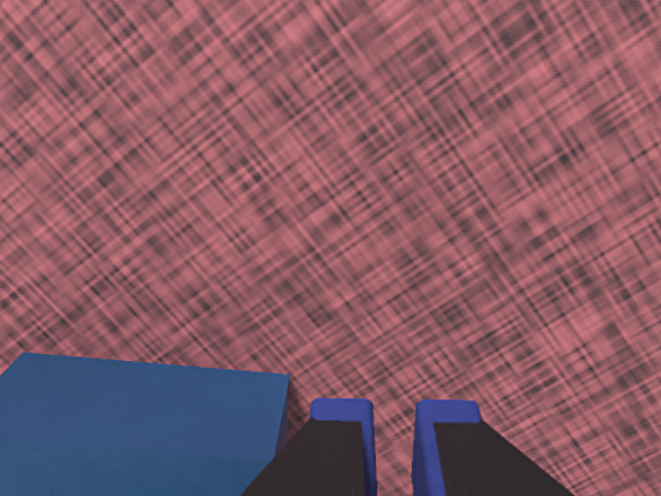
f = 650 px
how far between the block seen at (117, 430) and the surface at (376, 367)
I need it in m. 0.050
How far does the surface at (288, 185) sit from the surface at (142, 11)? I need it in m. 0.038
Depth comparison between the surface at (515, 427) and the surface at (47, 447): which is farther? surface at (515, 427)
